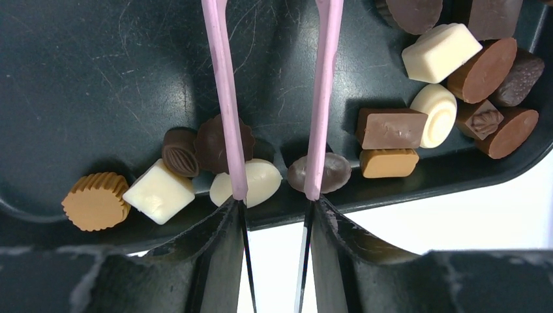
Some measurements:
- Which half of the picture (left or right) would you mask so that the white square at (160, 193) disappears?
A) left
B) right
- A) left
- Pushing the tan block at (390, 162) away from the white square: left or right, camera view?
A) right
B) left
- A) right
